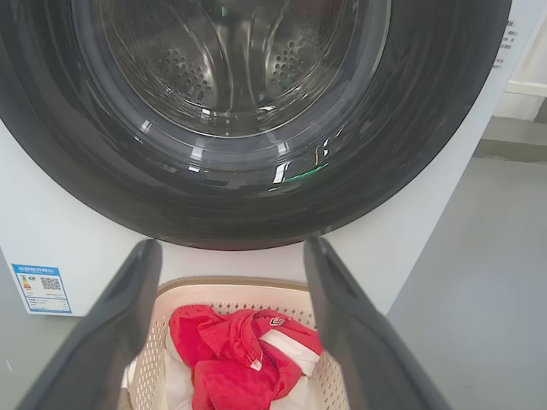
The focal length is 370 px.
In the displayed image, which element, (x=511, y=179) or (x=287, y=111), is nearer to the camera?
(x=287, y=111)

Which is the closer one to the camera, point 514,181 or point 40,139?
point 40,139

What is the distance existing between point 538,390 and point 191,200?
68.0cm

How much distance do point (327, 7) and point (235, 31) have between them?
9.6 centimetres

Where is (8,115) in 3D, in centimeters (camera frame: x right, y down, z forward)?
(-27.0, -9.2, 34.8)

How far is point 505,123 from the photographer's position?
161.5 cm

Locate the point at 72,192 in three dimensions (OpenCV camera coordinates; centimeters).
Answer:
(-23.4, -1.4, 40.9)

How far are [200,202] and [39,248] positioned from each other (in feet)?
0.857

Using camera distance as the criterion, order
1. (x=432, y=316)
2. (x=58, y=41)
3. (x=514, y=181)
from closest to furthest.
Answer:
(x=58, y=41)
(x=432, y=316)
(x=514, y=181)

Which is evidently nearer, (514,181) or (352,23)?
(352,23)

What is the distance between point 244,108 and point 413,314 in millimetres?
551

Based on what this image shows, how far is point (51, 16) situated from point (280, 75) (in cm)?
24.2

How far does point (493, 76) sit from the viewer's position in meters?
0.419

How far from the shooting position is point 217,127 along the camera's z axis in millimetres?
453

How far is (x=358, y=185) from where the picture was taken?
433 millimetres

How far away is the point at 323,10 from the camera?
0.384 meters

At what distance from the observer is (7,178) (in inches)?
16.56

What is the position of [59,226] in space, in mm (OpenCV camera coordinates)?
(-288, 30, 469)

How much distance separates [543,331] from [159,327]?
0.758m

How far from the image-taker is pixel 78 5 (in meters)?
0.347

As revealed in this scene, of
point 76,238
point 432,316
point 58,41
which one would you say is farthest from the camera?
point 432,316

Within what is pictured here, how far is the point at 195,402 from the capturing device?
454 millimetres

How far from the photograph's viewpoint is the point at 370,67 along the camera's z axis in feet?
1.317
